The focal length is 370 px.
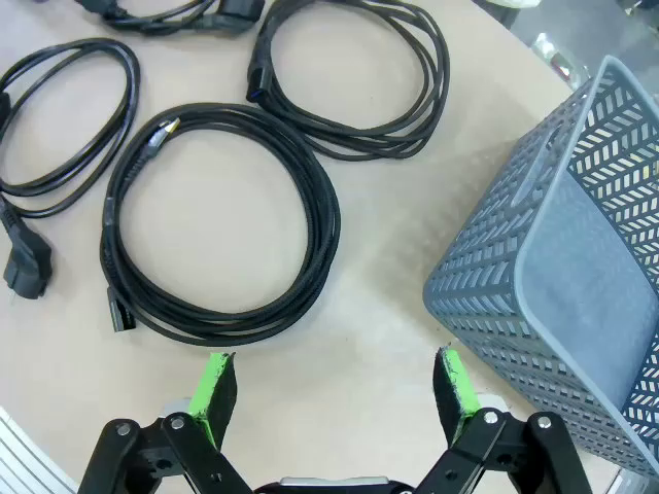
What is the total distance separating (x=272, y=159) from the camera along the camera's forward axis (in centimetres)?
26.1

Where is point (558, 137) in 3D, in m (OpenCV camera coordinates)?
(0.136, -0.069, 0.184)

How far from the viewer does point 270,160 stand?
0.26m

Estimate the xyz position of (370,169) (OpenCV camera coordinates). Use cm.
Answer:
(3.1, -6.4, 27.2)

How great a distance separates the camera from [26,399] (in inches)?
8.01

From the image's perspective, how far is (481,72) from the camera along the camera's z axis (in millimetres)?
307

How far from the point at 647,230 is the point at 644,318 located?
108 millimetres

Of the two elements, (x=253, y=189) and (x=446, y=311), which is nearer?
(x=446, y=311)

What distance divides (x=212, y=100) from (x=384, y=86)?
0.14 metres

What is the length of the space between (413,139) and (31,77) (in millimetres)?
350

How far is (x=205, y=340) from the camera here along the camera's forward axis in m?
0.23

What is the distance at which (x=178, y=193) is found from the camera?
247 millimetres

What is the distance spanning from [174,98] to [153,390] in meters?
0.22

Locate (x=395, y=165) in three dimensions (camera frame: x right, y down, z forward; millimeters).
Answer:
(51, -68, 276)

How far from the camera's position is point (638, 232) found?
0.929 ft

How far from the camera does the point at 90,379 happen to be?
217mm

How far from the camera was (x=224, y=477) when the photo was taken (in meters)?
0.07

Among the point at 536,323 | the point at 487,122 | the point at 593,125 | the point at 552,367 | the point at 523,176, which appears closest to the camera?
the point at 536,323

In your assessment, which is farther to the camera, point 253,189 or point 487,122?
point 487,122

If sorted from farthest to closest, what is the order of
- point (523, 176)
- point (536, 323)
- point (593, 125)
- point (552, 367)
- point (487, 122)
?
point (487, 122)
point (593, 125)
point (523, 176)
point (552, 367)
point (536, 323)

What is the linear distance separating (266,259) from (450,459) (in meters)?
0.19

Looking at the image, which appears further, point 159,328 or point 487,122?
point 487,122

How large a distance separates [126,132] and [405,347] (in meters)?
0.26
